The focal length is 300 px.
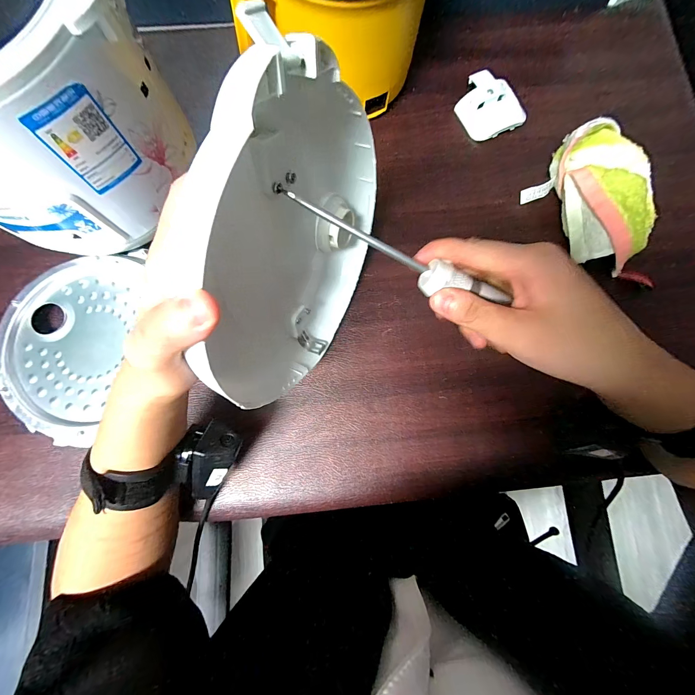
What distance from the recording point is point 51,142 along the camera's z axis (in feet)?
0.648

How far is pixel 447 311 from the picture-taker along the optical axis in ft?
0.596

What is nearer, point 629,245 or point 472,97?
point 629,245

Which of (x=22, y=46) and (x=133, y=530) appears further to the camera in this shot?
(x=133, y=530)

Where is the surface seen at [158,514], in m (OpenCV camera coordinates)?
(-0.155, 0.137, 0.243)

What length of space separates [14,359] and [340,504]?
36.2 cm

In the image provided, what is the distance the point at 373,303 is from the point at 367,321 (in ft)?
0.073

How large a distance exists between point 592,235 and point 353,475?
0.361m

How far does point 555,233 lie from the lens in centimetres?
35.3

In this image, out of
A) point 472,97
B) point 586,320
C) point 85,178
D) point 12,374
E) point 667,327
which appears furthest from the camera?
point 667,327

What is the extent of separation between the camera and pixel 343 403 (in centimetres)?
31.4

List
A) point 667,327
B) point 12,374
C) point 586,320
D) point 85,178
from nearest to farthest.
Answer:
point 586,320, point 85,178, point 12,374, point 667,327

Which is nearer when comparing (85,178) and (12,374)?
(85,178)

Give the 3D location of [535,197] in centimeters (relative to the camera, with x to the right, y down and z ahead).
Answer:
(22.2, -17.7, 35.1)

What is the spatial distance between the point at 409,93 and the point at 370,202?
23.9 centimetres

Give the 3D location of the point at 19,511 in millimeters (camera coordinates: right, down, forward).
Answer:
(-322, 161, 292)

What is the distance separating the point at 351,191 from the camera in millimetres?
259

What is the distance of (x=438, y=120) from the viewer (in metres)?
0.379

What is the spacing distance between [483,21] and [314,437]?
614 mm

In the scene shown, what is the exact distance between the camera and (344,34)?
302 millimetres

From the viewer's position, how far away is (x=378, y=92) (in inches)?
13.54

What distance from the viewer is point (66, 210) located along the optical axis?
23.8 centimetres

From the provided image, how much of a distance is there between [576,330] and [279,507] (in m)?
0.289
